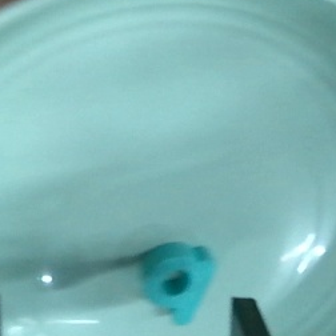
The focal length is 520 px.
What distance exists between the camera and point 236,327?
0.142 meters

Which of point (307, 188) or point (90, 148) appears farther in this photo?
point (307, 188)

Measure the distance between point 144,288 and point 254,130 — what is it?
2.69 inches

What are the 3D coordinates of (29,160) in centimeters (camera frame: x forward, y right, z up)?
(15.4, -4.1, 0.2)

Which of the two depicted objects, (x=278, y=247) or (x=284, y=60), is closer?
(x=284, y=60)

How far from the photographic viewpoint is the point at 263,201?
0.593 feet

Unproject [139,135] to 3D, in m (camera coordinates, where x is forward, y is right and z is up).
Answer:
(0.158, -0.009, 0.010)

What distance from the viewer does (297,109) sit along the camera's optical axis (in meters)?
0.163

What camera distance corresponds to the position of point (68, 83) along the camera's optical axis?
144mm

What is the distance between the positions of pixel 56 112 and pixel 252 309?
78 mm

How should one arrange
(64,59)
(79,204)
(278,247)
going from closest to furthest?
(64,59)
(79,204)
(278,247)

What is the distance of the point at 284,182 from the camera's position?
0.584 ft

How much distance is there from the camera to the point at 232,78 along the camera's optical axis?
0.504ft

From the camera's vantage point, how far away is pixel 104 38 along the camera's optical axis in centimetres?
13.8

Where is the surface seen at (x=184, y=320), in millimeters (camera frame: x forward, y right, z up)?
(193, 6, -56)

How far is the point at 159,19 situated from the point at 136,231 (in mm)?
74

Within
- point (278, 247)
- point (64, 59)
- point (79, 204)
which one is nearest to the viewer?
point (64, 59)

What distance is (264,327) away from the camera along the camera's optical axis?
137 millimetres

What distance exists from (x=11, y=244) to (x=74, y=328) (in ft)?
0.147

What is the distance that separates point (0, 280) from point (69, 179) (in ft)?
0.146

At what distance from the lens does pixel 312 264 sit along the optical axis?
199 mm

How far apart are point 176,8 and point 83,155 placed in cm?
5.3

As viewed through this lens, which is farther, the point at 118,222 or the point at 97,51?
the point at 118,222
